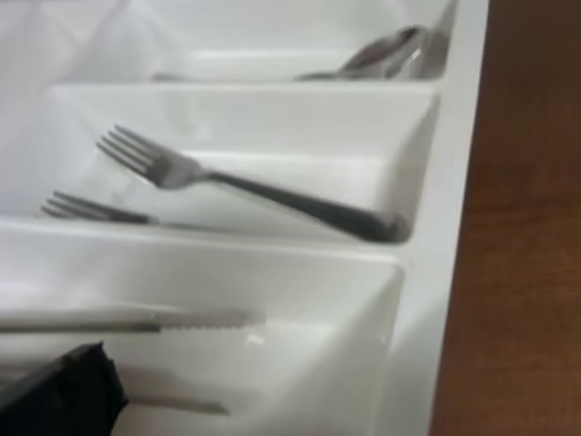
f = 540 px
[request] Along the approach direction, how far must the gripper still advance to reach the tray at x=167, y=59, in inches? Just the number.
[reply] 13.4
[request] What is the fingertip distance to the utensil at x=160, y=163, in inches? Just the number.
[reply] 10.7
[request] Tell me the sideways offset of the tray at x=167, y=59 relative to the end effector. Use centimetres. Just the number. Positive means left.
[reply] 15.7
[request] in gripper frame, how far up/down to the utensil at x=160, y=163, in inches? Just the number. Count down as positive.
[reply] 2.3
